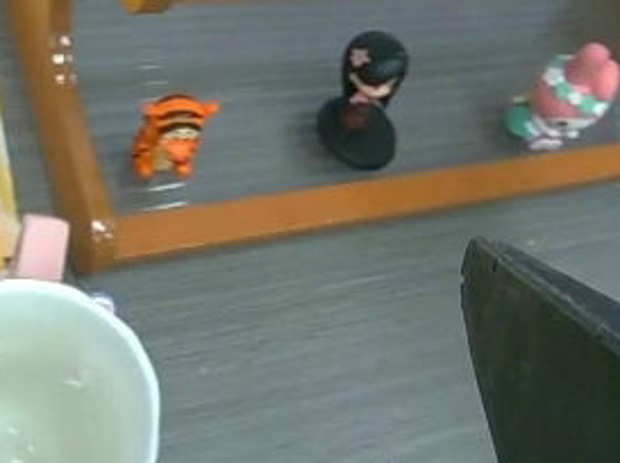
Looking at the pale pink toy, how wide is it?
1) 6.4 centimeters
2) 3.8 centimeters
2) 3.8 centimeters
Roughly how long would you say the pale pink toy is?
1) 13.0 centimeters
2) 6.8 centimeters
2) 6.8 centimeters
